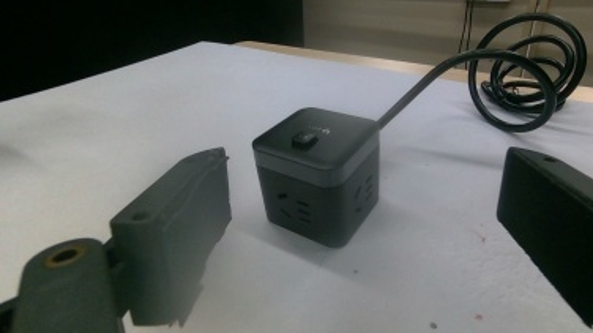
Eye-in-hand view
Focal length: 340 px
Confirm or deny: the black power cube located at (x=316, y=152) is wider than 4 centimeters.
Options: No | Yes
Yes
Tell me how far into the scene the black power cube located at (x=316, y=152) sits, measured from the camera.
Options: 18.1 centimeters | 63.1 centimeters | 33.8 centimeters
18.1 centimeters
